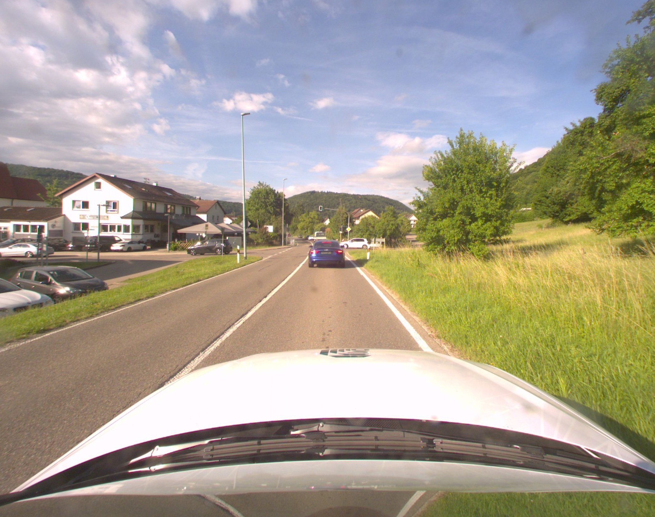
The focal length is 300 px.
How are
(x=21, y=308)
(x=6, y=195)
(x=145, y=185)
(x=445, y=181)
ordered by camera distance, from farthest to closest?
(x=6, y=195)
(x=145, y=185)
(x=445, y=181)
(x=21, y=308)

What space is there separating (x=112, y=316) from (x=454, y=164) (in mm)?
14007

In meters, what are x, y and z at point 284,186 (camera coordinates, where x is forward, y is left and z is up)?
(45.21, 6.46, 10.76)

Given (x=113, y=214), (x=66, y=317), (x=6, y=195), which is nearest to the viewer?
(x=66, y=317)

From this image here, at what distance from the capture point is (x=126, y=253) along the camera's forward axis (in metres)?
36.3

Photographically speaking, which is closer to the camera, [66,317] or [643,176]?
[66,317]

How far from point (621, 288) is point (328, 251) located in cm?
1018

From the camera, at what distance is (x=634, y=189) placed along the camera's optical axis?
1016 cm

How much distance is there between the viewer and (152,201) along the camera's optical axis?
45.5 m

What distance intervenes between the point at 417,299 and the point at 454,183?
32.7 ft

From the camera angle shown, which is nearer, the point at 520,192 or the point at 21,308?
the point at 21,308

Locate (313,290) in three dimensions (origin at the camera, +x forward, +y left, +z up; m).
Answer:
(8.59, 0.38, -0.89)

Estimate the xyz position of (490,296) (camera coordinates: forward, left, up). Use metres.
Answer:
(6.40, -3.50, -0.80)

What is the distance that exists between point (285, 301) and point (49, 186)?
6864 centimetres

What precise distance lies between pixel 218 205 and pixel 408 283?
228 feet

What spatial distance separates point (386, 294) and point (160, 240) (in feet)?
148

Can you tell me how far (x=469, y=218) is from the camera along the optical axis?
43.0 feet

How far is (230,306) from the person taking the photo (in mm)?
6962

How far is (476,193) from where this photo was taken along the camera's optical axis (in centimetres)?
1363

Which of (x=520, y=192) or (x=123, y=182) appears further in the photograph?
(x=123, y=182)

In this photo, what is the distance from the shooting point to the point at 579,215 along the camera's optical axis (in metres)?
36.6

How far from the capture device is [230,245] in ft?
101

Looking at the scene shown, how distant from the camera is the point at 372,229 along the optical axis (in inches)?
1822
